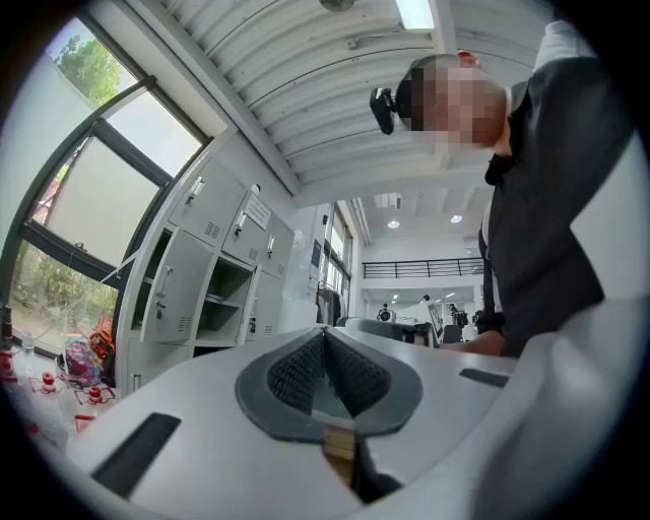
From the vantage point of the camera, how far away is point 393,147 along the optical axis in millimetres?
1466

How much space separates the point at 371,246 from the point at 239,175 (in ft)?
18.42

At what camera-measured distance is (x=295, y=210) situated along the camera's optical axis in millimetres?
2219

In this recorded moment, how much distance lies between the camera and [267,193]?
5.547ft

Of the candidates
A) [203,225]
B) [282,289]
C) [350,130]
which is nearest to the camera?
[203,225]

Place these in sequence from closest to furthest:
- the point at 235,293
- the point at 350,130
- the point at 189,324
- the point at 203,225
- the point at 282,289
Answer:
1. the point at 189,324
2. the point at 203,225
3. the point at 235,293
4. the point at 282,289
5. the point at 350,130

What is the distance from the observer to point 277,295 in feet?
3.65

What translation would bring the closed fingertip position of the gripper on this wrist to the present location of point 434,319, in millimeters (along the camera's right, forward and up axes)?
(156, 83, -39)

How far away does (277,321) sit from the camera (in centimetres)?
109.4

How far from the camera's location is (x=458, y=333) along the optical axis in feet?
7.74

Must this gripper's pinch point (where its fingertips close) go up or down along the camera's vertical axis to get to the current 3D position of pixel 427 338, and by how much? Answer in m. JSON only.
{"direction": "down", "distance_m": 0.054}

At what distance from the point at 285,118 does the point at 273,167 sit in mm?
589

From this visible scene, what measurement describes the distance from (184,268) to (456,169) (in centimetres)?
249.3

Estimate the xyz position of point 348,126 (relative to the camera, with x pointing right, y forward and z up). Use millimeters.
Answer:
(252, 1319, 1395)

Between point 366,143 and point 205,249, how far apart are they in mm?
1857

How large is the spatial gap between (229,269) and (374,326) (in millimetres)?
1139

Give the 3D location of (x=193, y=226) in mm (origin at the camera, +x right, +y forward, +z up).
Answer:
(-606, 572, 143)

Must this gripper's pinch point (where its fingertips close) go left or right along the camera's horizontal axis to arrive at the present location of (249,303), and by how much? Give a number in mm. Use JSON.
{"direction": "left", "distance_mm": 353}

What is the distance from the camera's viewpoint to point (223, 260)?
2.411 ft

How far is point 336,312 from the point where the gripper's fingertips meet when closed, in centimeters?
279.2

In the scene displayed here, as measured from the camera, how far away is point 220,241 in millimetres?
711

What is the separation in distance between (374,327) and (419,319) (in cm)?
9.6

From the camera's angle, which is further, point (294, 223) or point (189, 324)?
point (294, 223)

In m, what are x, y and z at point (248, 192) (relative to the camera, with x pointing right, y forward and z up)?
(-0.486, 0.870, 0.417)

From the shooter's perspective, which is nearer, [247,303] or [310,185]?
[247,303]

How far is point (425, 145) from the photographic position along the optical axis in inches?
52.80

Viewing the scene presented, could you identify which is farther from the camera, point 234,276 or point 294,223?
point 294,223
